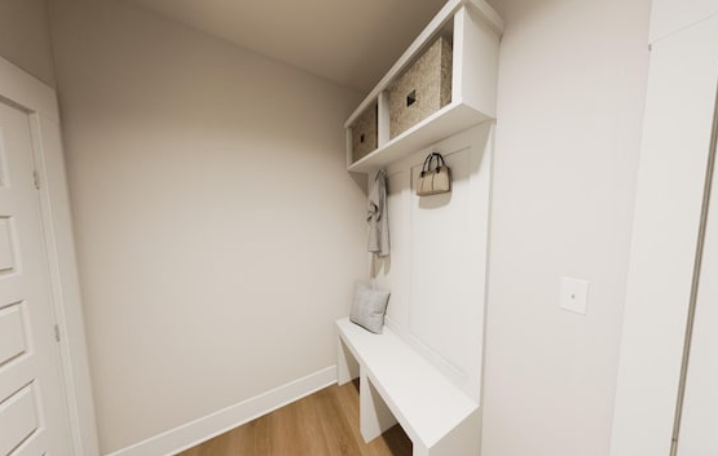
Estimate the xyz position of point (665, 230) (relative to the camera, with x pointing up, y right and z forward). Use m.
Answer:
(-0.01, 0.84, 0.57)

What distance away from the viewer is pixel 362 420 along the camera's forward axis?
5.22 ft

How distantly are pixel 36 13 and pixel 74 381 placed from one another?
1797mm

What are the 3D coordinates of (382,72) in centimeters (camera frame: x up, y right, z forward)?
(125, 21, 197)

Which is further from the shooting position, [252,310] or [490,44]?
[252,310]

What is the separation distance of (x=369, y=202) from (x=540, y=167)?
1396 mm

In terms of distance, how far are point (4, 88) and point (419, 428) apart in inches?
87.4

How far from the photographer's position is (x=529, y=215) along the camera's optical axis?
94 centimetres

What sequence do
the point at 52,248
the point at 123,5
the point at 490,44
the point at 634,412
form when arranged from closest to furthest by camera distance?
the point at 634,412 < the point at 490,44 < the point at 52,248 < the point at 123,5

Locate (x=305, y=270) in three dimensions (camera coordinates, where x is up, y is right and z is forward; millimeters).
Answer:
(-375, -428, 2075)

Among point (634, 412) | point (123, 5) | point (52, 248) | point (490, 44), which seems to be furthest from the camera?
point (123, 5)

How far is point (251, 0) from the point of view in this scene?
145 centimetres

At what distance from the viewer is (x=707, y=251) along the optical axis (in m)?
0.53

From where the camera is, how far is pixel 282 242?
197 centimetres

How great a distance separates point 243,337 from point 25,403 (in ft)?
3.06

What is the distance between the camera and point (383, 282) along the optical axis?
6.79 ft

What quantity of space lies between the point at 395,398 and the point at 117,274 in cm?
174

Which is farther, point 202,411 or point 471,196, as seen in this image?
point 202,411

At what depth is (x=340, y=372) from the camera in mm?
2157

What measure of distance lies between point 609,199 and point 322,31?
71.3 inches

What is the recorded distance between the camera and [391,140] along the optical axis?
4.87ft

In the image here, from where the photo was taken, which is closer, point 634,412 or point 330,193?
point 634,412

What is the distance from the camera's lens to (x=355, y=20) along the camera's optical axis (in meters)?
1.50
